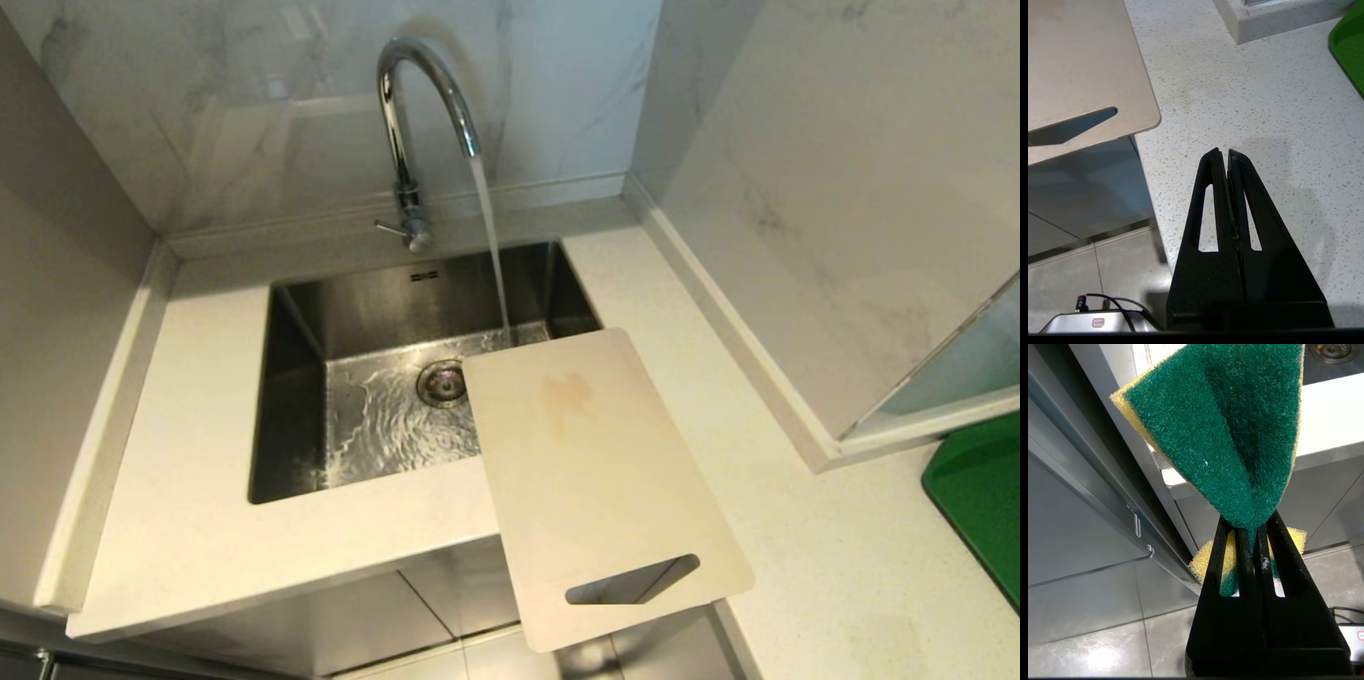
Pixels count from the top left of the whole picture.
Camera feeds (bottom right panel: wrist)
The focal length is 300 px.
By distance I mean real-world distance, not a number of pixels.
- the point at column 1359, row 584 → the point at column 1335, row 599 length: 101 mm
- point-to-point distance the point at column 1342, row 555–the point at column 1352, row 368: 634 mm
- depth at the point at column 1335, row 599: 988 mm
- viewer distance to the point at column 1342, row 555: 1036 mm
